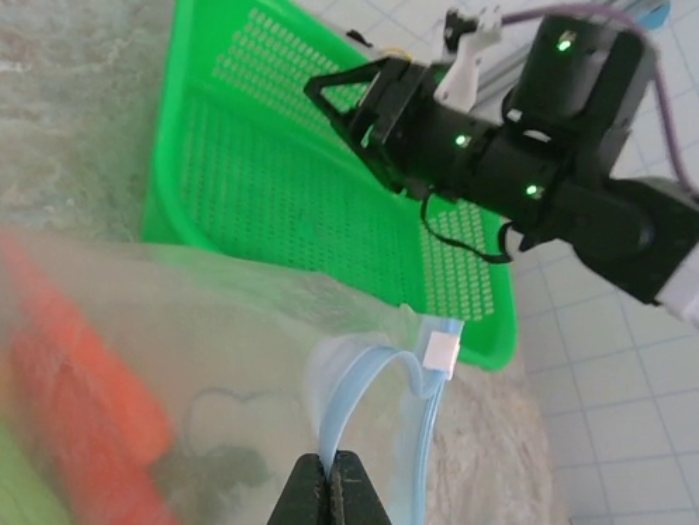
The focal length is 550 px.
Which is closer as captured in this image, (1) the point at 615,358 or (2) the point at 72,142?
(2) the point at 72,142

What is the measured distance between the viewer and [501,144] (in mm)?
357

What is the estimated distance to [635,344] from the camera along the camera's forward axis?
720 millimetres

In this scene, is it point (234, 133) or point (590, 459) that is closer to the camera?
point (234, 133)

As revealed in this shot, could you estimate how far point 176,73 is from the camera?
0.34 m

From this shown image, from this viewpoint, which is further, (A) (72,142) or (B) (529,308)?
(B) (529,308)

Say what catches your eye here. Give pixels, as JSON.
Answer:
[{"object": "light-blue zipper", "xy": [367, 382]}]

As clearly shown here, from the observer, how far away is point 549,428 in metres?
0.78

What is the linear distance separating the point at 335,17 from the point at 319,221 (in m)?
0.34

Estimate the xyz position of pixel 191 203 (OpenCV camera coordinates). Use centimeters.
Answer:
(-12.4, -4.6, 42.9)

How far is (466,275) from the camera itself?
0.58 metres

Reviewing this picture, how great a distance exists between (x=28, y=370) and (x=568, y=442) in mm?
704

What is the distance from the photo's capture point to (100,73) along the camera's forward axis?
1.367ft

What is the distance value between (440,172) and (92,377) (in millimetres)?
253

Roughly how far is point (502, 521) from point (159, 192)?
0.49 m

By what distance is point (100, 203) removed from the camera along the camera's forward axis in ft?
1.23

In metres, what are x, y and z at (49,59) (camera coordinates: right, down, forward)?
(-0.215, -0.145, 0.389)

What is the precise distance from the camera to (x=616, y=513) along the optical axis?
703 mm
